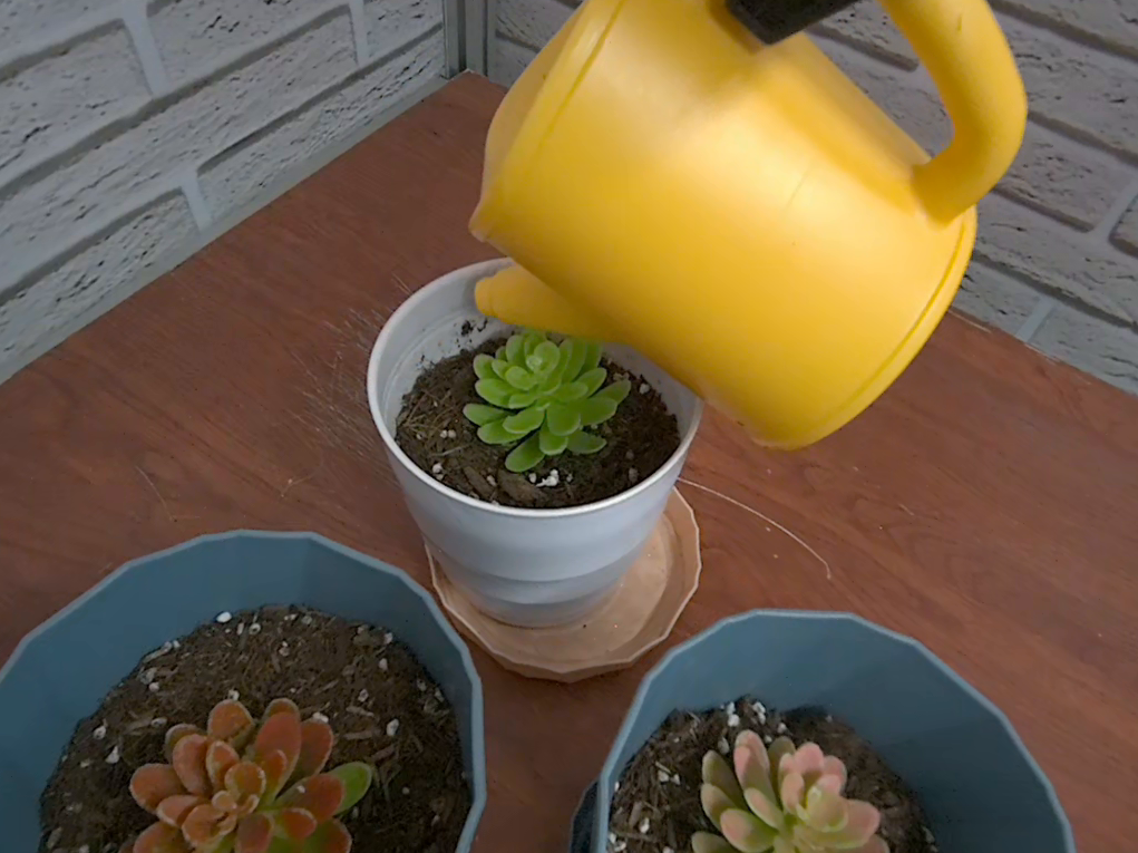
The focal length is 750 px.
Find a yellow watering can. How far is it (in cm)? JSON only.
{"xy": [718, 225], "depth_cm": 19.5}
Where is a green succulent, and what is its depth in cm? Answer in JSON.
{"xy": [540, 396], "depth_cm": 30.9}
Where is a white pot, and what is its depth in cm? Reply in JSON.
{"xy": [531, 526], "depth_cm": 27.1}
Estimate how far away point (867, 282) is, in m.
0.20
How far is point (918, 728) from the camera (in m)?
0.26
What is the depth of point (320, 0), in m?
0.53
